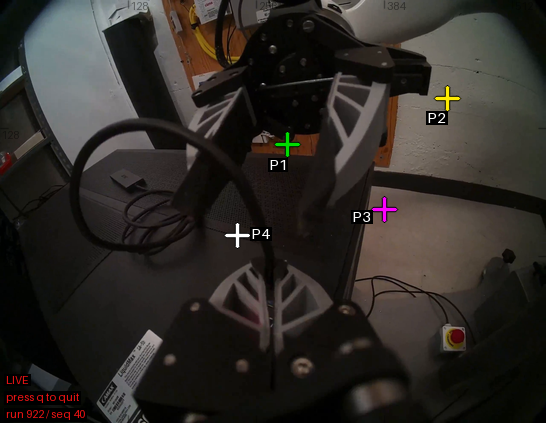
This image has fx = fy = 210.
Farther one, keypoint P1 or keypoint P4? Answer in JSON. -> {"estimate": "keypoint P1"}
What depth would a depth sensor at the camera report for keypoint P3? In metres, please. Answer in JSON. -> {"estimate_m": 1.067}
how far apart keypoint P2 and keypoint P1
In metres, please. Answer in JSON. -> {"estimate_m": 0.858}
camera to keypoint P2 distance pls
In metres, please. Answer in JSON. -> {"estimate_m": 0.749}
